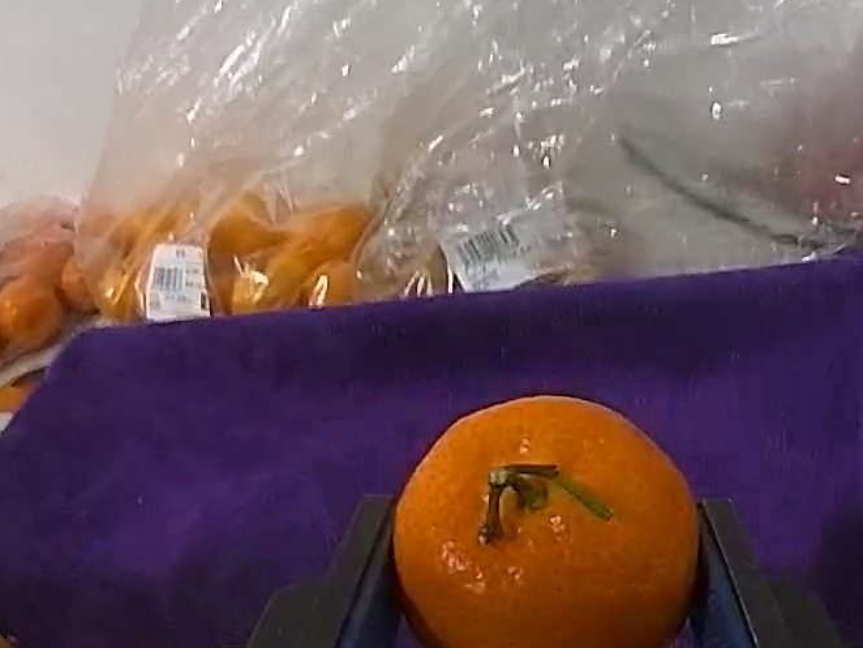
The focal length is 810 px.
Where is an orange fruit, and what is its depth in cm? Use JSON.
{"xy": [541, 526], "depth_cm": 9.6}
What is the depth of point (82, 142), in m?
0.422
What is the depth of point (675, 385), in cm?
26.9
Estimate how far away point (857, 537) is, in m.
0.205
